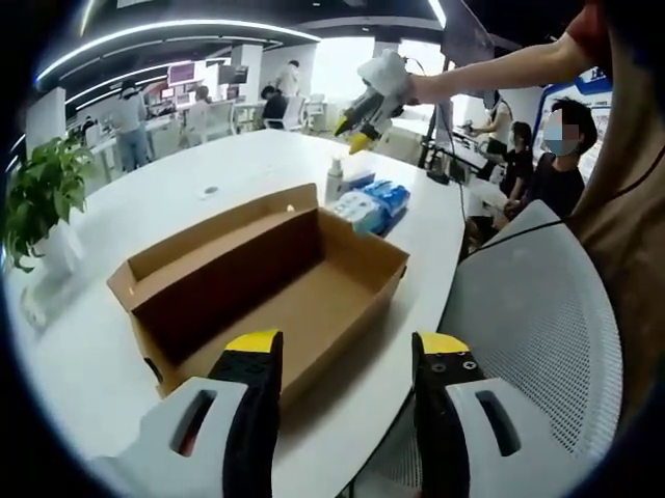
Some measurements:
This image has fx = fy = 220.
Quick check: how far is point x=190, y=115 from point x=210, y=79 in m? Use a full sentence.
The vector from point x=190, y=115 to point x=210, y=79 has a length of 1.15 meters.
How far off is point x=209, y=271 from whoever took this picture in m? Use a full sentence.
The distance between the camera and point x=209, y=271 comes out to 0.21 meters.
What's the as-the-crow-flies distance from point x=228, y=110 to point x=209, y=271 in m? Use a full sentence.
Taking depth into account, point x=228, y=110 and point x=209, y=271 are 2.88 meters apart.
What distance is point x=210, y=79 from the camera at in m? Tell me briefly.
Looking through the camera, point x=210, y=79 is about 2.37 meters away.
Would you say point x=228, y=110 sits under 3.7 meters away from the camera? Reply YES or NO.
YES
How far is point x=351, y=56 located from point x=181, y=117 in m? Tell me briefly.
The distance of point x=351, y=56 from point x=181, y=117 is about 4.01 meters.
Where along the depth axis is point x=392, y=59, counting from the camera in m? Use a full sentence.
From the viewpoint of this photo, point x=392, y=59 is 0.24 meters away.
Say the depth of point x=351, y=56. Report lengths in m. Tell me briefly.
Point x=351, y=56 is at a depth of 3.83 meters.
